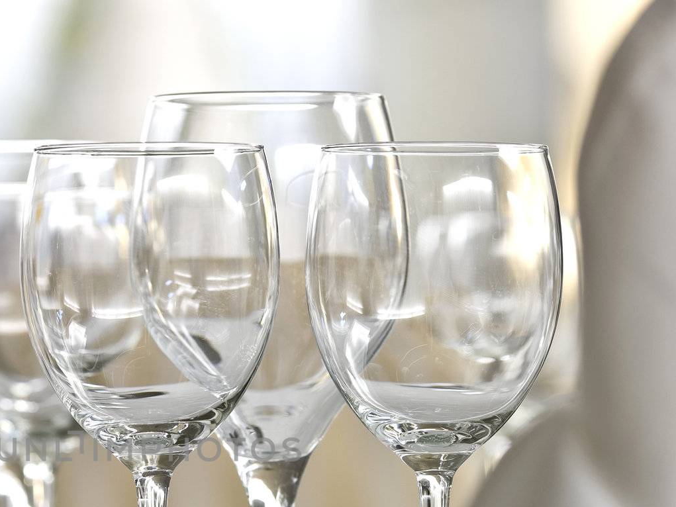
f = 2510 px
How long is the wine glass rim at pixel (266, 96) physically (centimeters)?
Looks like 7.5 centimeters.

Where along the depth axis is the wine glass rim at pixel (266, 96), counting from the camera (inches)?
Estimated at 32.3 inches.

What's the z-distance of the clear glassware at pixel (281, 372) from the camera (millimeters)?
That's 805 millimeters.

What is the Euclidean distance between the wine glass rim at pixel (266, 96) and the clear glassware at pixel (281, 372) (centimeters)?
Around 9.2 centimeters, point to point.

